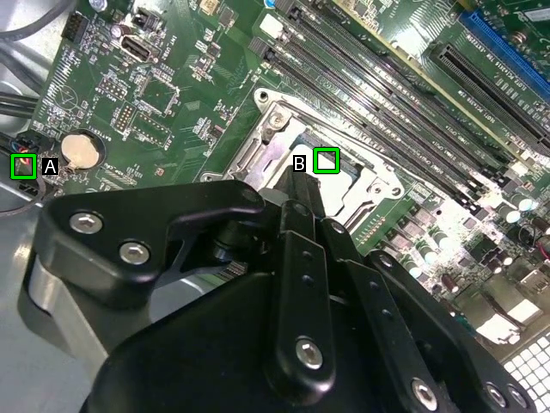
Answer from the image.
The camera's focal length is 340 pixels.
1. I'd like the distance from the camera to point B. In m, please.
roughly 0.19 m
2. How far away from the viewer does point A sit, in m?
roughly 0.19 m
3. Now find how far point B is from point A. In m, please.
roughly 0.17 m
